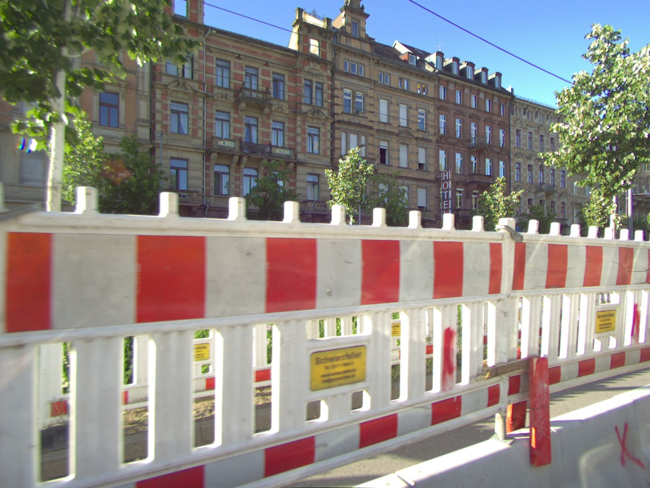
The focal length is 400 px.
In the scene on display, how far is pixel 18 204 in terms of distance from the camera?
23.6 meters

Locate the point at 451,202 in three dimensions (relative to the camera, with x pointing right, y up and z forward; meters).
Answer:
(13.09, 4.14, 41.31)

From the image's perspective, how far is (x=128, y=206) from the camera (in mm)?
21631

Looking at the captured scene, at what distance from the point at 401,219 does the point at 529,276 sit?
29979 mm

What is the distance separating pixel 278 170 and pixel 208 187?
606 centimetres

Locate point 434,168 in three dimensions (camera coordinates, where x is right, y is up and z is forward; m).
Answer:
(10.96, 7.34, 40.19)

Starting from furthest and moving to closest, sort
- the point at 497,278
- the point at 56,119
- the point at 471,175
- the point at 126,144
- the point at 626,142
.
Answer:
the point at 471,175, the point at 126,144, the point at 626,142, the point at 56,119, the point at 497,278

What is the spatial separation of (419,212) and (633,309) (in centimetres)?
3637

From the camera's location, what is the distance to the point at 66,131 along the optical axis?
12.2 ft

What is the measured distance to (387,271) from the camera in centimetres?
169

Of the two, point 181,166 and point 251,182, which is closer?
point 181,166

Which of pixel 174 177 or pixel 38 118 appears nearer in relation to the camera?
pixel 38 118

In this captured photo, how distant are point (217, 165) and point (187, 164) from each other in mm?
2593

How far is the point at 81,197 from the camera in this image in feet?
3.86

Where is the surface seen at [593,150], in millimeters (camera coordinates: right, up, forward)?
(5774, 1934, 8552)

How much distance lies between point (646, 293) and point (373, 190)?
2854cm

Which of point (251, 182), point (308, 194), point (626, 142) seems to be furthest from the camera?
point (308, 194)

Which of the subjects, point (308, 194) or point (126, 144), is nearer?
point (126, 144)

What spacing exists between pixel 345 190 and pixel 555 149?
30.1ft

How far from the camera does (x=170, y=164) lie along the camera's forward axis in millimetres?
27872

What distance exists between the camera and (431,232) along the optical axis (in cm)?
3992

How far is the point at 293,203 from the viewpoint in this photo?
105 ft

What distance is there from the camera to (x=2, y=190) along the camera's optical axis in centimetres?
2329
